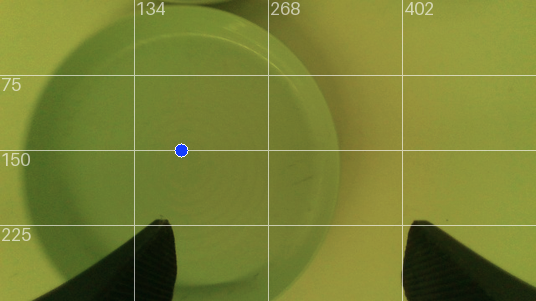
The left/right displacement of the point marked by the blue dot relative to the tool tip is 6.1 centimeters left.
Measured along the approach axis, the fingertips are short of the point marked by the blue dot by 12.1 centimeters.
